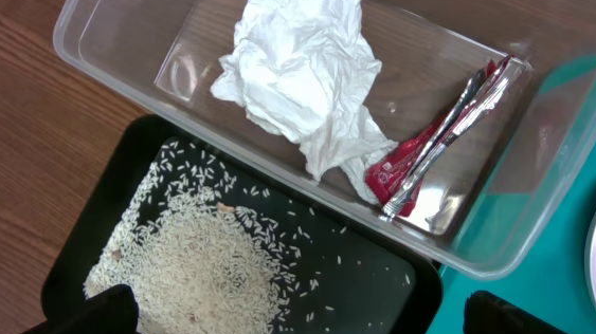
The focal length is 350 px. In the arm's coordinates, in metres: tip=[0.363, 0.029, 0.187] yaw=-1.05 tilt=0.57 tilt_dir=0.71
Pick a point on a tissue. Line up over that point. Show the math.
Tissue: pixel (303, 67)
Spot straight below the gripper: (328, 247)
Offset right in the picture ≈ -0.019 m
Offset up in the picture ≈ 0.141 m
Picture right, in the arm's axes = (cos(yaw), sin(yaw)) = (cos(-1.05), sin(-1.05)) = (0.498, -0.867)
Picture up, in the arm's axes = (-sin(yaw), cos(yaw)) = (0.867, 0.498)
Move = offset right × picture right + offset up × picture up = -0.019 × (0.498, -0.867) + 0.141 × (0.867, 0.498) = (0.113, 0.087) m
Goal = tip + move = (0.363, 0.029) + (0.113, 0.087) = (0.476, 0.116) m
Length of the move = √(0.113² + 0.087²) = 0.143 m
Already lined up (within 0.02 m)? 0.143 ≥ 0.02, so no
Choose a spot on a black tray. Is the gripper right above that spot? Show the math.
Black tray: pixel (363, 289)
Spot straight below the gripper: (328, 247)
Offset right in the picture ≈ 0.029 m
Offset up in the picture ≈ -0.033 m
Picture right, in the arm's axes = (cos(yaw), sin(yaw)) = (cos(-1.05), sin(-1.05)) = (0.498, -0.867)
Picture up, in the arm's axes = (-sin(yaw), cos(yaw)) = (0.867, 0.498)
Move = offset right × picture right + offset up × picture up = 0.029 × (0.498, -0.867) + (-0.033) × (0.867, 0.498) = (-0.014, -0.042) m
Goal = tip + move = (0.363, 0.029) + (-0.014, -0.042) = (0.349, -0.013) m
Length of the move = √((-0.014)² + (-0.042)²) = 0.044 m
Lined up (within 0.02 m)? 0.044 ≥ 0.02, so no
